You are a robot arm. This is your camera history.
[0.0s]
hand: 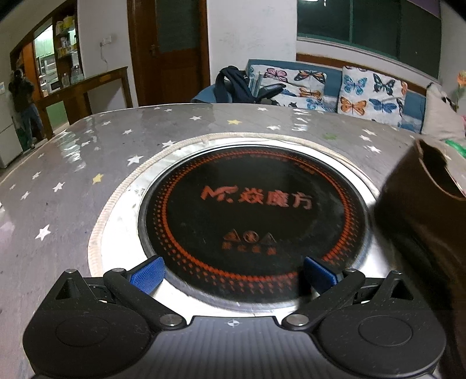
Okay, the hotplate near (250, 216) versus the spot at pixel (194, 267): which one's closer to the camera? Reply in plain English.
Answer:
Weighing the hotplate near (250, 216) against the spot at pixel (194, 267) for camera distance, the nearer is the spot at pixel (194, 267).
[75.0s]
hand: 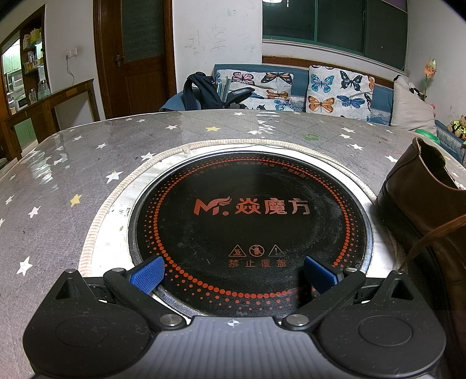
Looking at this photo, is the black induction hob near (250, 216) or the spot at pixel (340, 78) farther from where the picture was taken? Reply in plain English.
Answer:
Between the spot at pixel (340, 78) and the black induction hob near (250, 216), the one that lies farther from the camera is the spot at pixel (340, 78).
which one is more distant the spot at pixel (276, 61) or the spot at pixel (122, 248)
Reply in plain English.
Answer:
Of the two, the spot at pixel (276, 61) and the spot at pixel (122, 248), the farther is the spot at pixel (276, 61).
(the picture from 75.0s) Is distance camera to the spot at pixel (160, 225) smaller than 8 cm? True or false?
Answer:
false
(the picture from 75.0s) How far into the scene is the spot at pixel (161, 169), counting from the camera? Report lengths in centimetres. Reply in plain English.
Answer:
The spot at pixel (161, 169) has a depth from the camera of 25.2 cm.
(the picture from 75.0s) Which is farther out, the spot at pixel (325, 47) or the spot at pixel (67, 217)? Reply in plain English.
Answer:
When the spot at pixel (325, 47) and the spot at pixel (67, 217) are compared by camera distance, the farther is the spot at pixel (325, 47).
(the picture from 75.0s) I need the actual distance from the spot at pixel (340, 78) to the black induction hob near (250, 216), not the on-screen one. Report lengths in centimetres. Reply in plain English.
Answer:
The black induction hob near (250, 216) lies at a distance from the spot at pixel (340, 78) of about 177.5 cm.
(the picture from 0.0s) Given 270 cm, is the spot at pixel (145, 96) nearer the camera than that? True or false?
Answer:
true
